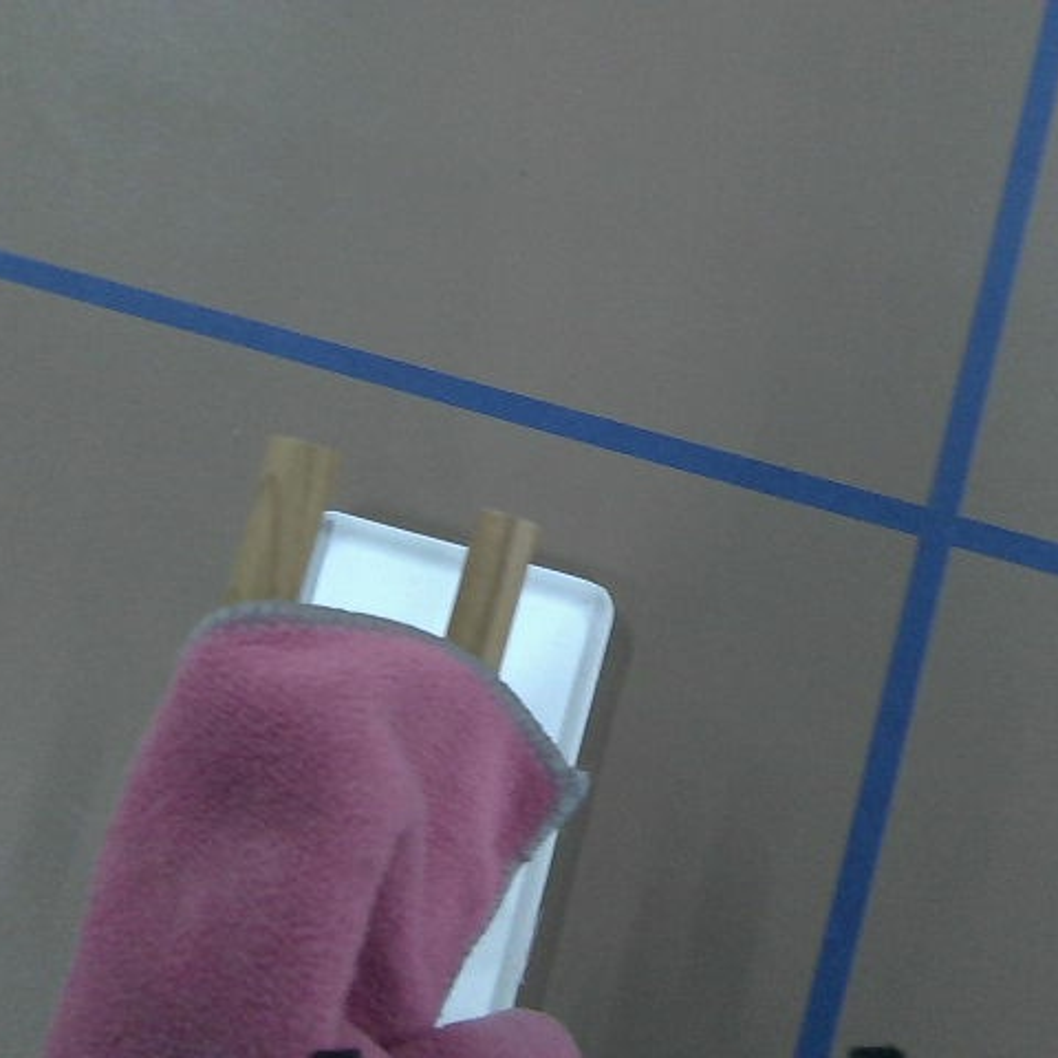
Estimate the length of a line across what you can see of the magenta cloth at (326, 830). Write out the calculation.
Physical size: about 9.8 cm
Edges: (111, 830), (549, 830)
Size in pixels = 549 - 111 = 438 px
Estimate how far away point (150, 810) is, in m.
0.199
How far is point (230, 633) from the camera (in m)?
0.202
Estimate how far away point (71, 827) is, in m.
0.339
